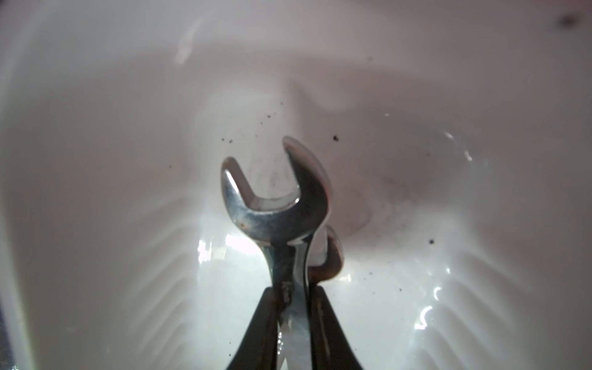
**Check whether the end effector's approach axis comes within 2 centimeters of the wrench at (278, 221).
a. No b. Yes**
a. No

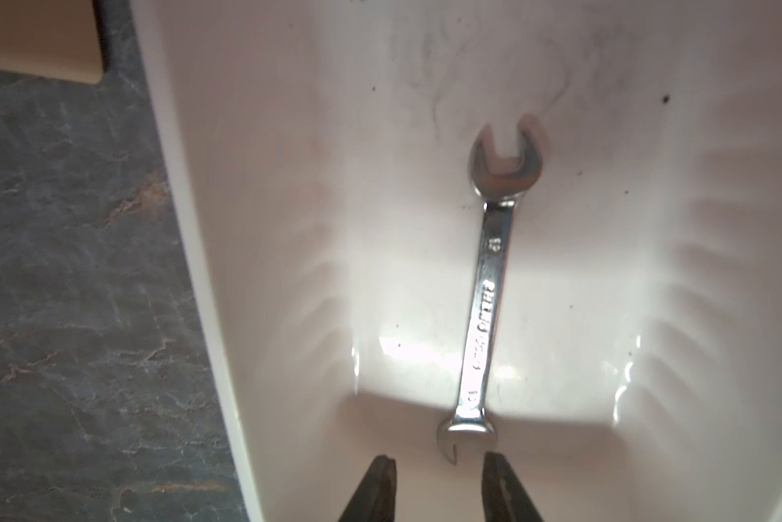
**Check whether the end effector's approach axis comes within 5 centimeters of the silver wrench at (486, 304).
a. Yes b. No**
a. Yes

